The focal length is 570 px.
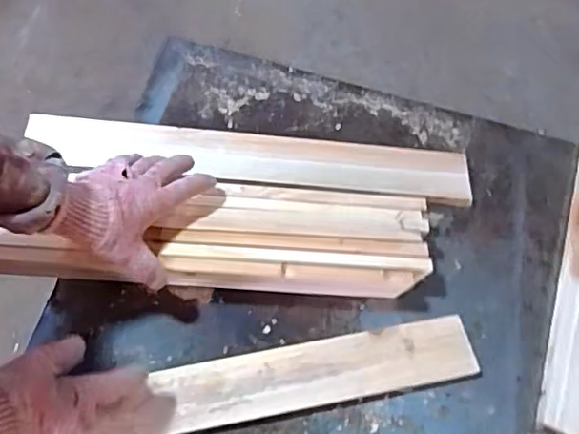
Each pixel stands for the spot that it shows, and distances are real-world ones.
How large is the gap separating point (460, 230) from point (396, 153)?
0.395ft

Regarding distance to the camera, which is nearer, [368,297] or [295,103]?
[368,297]

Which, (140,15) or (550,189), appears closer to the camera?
(550,189)

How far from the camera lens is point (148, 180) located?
0.59 metres

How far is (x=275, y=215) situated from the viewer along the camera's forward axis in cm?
64.2

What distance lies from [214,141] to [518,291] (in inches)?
15.71

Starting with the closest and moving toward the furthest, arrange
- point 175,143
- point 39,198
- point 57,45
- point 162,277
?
1. point 39,198
2. point 162,277
3. point 175,143
4. point 57,45

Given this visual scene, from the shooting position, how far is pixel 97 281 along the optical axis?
639mm

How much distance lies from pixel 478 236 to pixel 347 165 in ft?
0.58

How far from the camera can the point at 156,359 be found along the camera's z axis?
62.4 centimetres

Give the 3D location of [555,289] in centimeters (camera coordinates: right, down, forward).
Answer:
(30.2, 8.0, 72.4)

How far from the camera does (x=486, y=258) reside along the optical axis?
72.7 cm

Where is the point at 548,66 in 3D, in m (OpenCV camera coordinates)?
(0.731, -0.434, 1.716)

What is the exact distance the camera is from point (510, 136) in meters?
0.80

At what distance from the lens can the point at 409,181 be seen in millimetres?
738

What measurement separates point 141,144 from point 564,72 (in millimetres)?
1424

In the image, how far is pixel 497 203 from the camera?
76.0 cm

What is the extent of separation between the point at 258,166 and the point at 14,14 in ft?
4.07

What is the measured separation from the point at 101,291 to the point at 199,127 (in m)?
0.24

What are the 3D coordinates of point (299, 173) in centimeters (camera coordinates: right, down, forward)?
(1.0, -5.5, 71.9)

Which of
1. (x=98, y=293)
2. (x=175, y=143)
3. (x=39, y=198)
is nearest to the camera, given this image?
(x=39, y=198)

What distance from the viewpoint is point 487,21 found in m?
1.75

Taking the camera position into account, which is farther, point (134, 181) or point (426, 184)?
point (426, 184)
